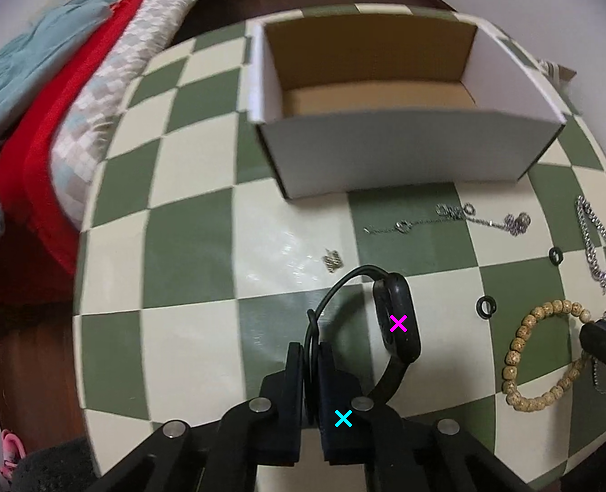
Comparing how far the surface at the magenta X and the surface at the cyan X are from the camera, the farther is the surface at the magenta X.
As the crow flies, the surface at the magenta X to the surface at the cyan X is 47 mm.
